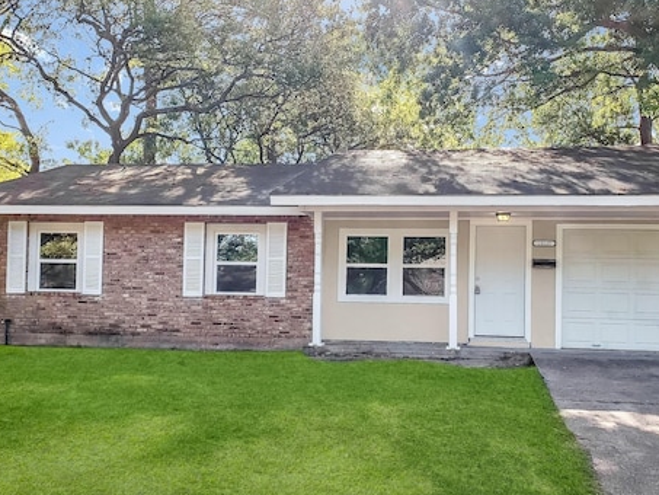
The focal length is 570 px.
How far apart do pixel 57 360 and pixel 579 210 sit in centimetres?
841

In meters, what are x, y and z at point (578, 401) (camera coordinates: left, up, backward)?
(-2.70, -1.67, -5.98)

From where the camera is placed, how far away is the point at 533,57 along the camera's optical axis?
1357 centimetres

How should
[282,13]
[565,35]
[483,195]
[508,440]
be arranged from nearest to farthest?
[508,440] < [483,195] < [565,35] < [282,13]

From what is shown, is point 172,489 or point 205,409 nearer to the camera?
point 172,489

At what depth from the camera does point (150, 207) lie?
10.4 metres

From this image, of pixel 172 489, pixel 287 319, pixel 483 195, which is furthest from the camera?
pixel 287 319

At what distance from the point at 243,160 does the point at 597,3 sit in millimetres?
14809

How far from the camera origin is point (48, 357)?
9375 mm

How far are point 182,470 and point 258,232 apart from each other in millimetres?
6422

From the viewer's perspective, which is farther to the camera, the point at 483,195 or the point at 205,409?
the point at 483,195

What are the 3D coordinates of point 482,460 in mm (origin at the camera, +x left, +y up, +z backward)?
(-1203, -1675, -4391)

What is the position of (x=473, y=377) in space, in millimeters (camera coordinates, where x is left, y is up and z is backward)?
(-1897, -1711, -7354)

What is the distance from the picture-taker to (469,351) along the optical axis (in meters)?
8.64

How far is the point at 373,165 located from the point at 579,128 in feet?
35.0

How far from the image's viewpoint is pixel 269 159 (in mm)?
22009

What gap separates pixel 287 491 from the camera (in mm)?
3922

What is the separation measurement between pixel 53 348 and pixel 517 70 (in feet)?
39.0

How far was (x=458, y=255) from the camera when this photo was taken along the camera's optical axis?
957 centimetres

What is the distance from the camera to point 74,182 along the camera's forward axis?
12.4m

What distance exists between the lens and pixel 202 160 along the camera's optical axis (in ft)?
76.8

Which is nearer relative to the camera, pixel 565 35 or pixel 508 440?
pixel 508 440

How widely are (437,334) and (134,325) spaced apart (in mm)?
5463
